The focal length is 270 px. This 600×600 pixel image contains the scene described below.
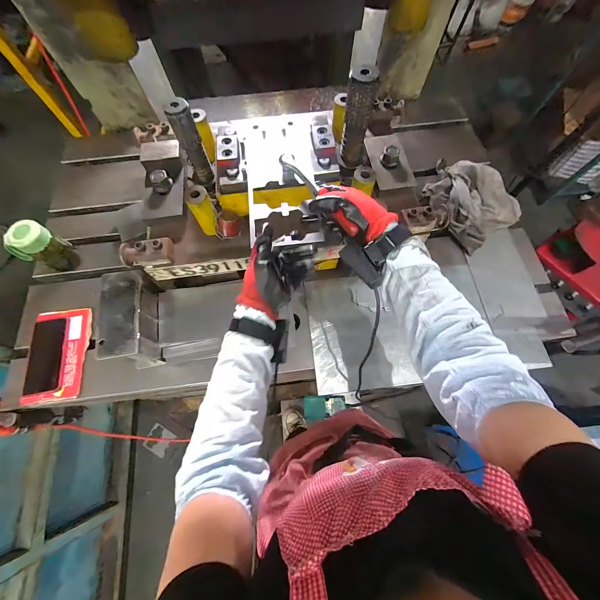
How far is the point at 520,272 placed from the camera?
25.77 inches

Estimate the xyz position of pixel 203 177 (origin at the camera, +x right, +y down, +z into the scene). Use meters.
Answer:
(-0.199, -0.252, 0.552)

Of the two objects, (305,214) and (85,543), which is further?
(85,543)

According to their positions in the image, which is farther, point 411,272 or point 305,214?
point 305,214

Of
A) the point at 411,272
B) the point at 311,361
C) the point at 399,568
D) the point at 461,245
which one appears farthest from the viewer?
the point at 461,245

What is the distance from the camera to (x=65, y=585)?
3.230ft

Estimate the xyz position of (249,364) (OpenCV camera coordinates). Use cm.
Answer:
(-6.7, 8.6, 35.6)

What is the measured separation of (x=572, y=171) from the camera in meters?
1.692

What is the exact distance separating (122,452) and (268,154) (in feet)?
5.090

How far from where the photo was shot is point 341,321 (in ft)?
1.998

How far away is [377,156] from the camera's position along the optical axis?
0.591 m

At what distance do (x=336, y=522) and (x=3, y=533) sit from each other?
124.3 cm

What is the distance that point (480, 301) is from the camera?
0.638 metres

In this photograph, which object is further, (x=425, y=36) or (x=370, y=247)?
(x=425, y=36)

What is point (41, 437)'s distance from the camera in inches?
37.07

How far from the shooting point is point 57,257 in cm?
65.9

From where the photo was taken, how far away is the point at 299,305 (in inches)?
24.94

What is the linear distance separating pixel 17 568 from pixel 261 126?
4.535ft

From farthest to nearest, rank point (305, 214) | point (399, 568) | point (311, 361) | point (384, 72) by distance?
point (384, 72) > point (311, 361) > point (305, 214) > point (399, 568)

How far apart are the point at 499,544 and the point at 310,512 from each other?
0.452 feet

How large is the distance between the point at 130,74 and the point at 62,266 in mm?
564

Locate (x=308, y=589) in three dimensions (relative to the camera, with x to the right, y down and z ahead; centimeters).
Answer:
(0.6, 19.1, 17.7)

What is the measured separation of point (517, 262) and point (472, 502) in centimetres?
67.8
